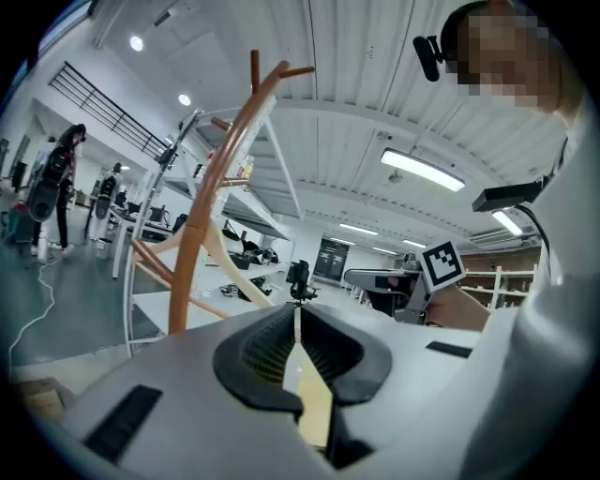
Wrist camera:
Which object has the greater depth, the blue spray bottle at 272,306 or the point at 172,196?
I can't spot any blue spray bottle.

Is the point at 192,255 nearer the camera than the point at 381,259, or is it the reverse?
The point at 192,255.

Distance from camera: which is greater, the point at 204,299 or the point at 275,262?
The point at 275,262.

Point to a rack.
199,225

